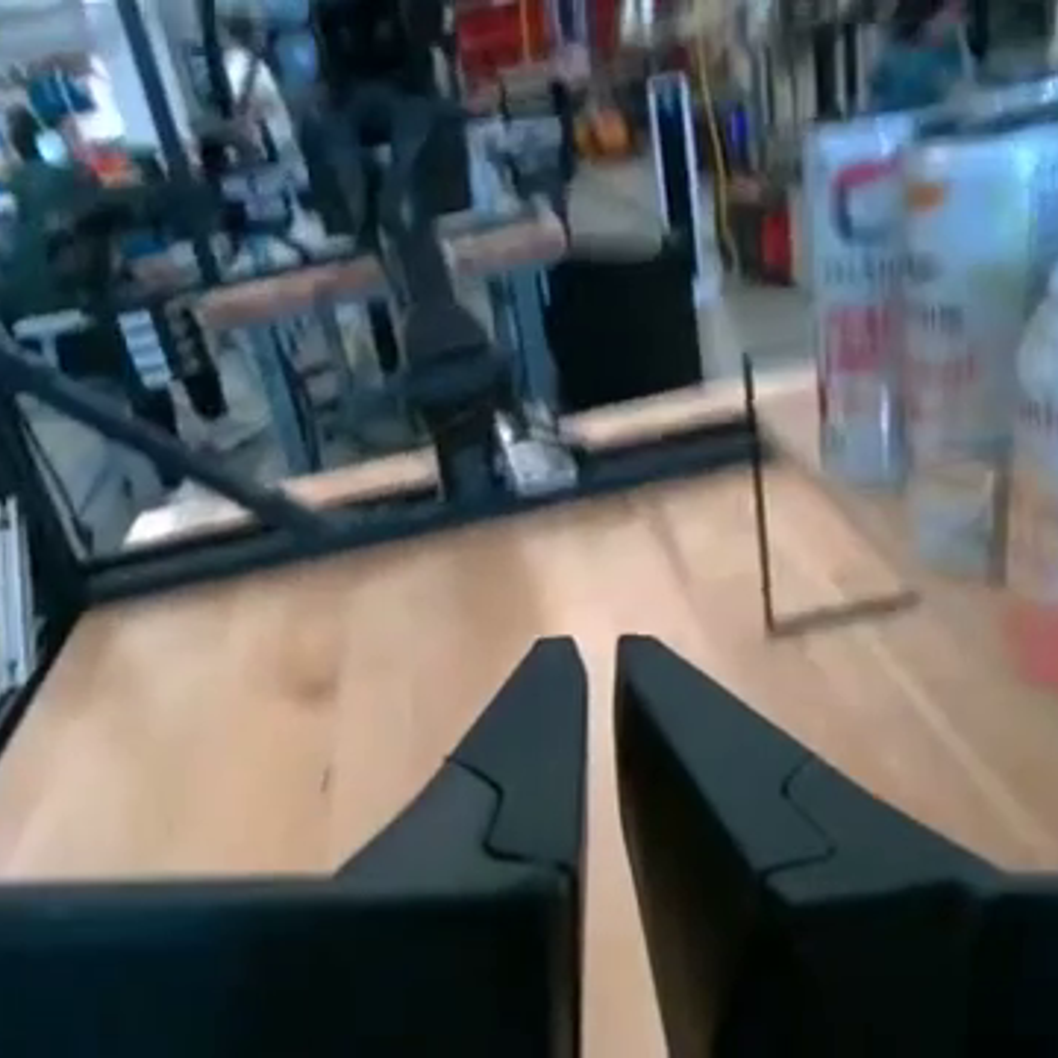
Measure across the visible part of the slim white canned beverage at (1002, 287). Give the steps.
Physical size ≈ 15.1 cm
Endpoints: (997, 572), (1006, 116)
Size in pixels = √((1006 - 997)² + (572 - 116)²) = 456 px
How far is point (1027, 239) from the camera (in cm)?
28.6
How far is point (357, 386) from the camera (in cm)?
327.8
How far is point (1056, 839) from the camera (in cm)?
41.3
